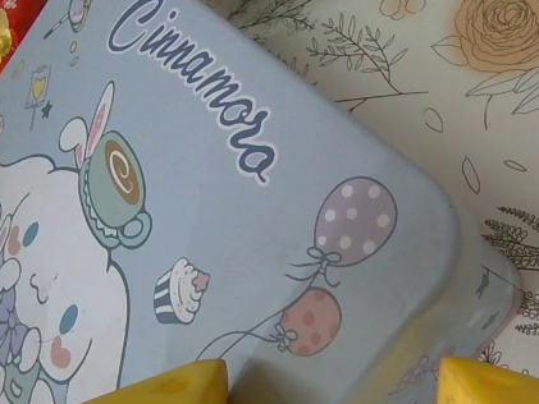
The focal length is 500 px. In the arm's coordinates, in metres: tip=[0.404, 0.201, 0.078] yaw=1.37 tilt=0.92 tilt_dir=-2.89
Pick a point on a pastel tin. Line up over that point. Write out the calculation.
Pastel tin: pixel (173, 180)
Going straight down, the gripper lands at: (336, 384)
Offset right in the picture ≈ -0.036 m
Offset up in the picture ≈ 0.045 m
Picture right, in the arm's axes = (cos(yaw), sin(yaw)) = (cos(1.37), sin(1.37)) = (0.199, 0.980)
Picture up, in the arm's axes = (-sin(yaw), cos(yaw)) = (-0.980, 0.199)
Move = offset right · picture right + offset up · picture up = -0.036 · (0.199, 0.980) + 0.045 · (-0.980, 0.199) = (-0.051, -0.026) m
New position = tip + move = (0.404, 0.201) + (-0.051, -0.026) = (0.353, 0.175) m
Distance to move = √((-0.051)² + (-0.026)²) = 0.057 m
Lined up before moving (within 0.02 m)? 0.057 ≥ 0.02, so no
